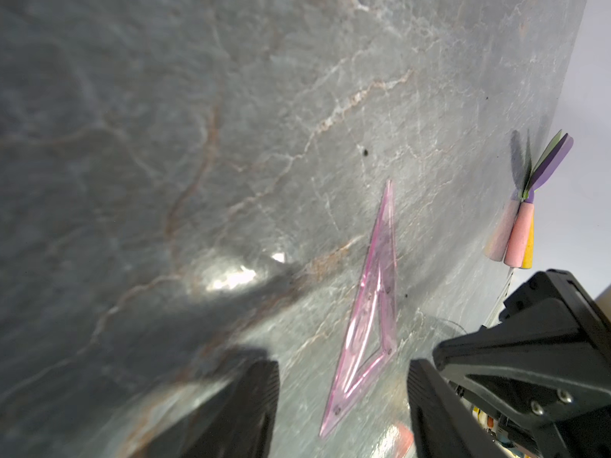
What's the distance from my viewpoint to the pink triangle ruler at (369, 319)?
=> Approx. 14.5 cm.
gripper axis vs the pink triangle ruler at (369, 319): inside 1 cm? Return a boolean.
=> False
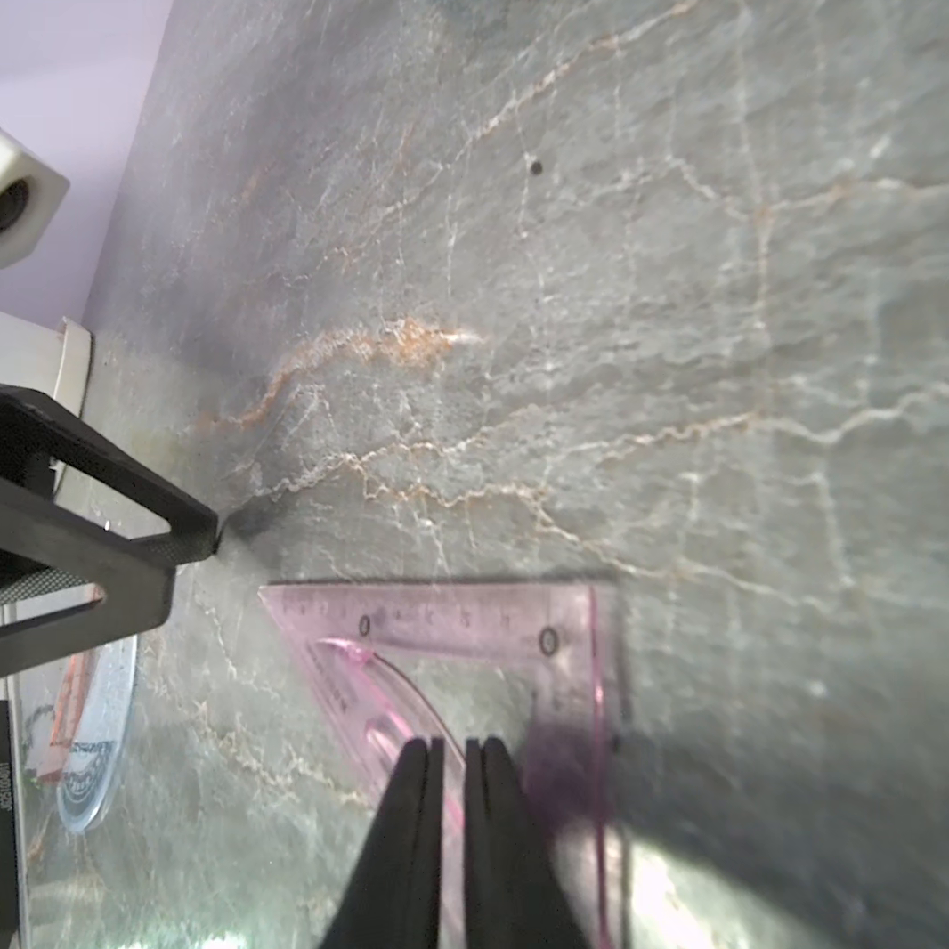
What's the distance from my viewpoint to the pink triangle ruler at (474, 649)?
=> Approx. 11.1 cm.
